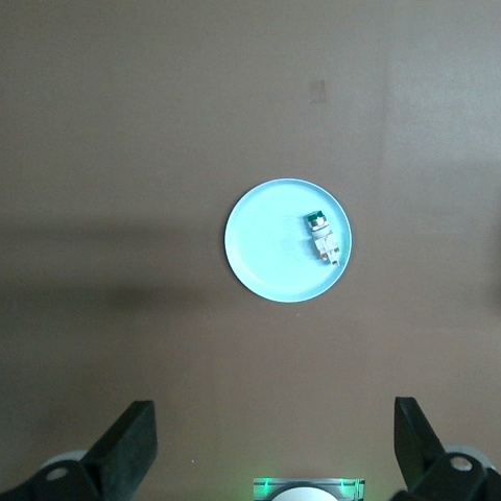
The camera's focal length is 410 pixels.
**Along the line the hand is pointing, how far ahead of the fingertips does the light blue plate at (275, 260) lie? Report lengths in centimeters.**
The light blue plate at (275, 260) is 44.8 cm ahead.

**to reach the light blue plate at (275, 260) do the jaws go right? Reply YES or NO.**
NO

